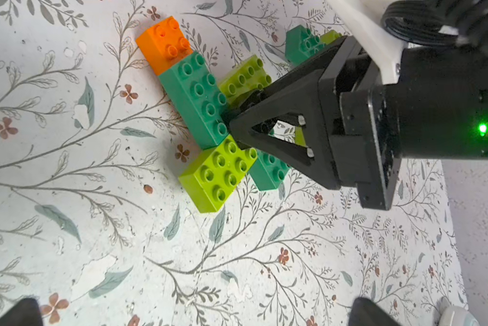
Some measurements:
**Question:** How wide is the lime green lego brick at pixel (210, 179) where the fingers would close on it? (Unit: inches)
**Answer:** 1.3 inches

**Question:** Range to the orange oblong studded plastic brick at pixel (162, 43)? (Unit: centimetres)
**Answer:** 23.4 centimetres

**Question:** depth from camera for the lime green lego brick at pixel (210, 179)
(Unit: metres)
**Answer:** 0.214 metres

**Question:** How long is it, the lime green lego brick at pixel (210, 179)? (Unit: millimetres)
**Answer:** 48 millimetres

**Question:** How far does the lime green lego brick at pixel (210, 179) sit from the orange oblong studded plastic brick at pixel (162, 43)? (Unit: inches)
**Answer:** 3.9 inches

